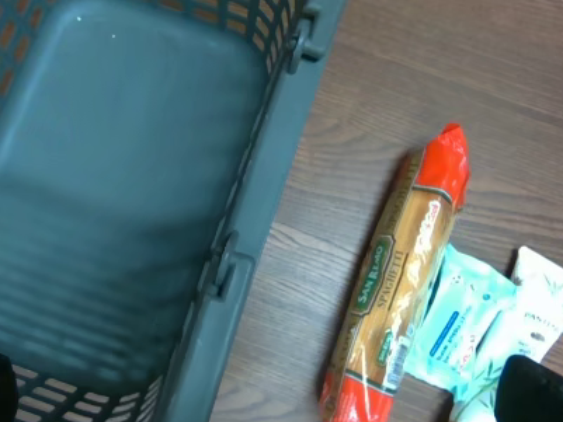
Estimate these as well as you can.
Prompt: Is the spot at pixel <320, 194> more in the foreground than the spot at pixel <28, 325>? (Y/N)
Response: N

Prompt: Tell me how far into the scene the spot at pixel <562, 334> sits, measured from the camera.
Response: around 0.474 metres

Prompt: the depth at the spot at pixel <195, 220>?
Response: around 0.427 metres

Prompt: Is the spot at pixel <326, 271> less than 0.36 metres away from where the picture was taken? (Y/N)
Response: N

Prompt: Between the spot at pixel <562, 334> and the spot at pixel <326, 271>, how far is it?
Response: around 0.248 metres

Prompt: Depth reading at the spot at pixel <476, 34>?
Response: around 0.522 metres

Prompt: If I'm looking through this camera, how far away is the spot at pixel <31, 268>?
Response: around 0.403 metres

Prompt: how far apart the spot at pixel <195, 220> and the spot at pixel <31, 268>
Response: around 0.157 metres

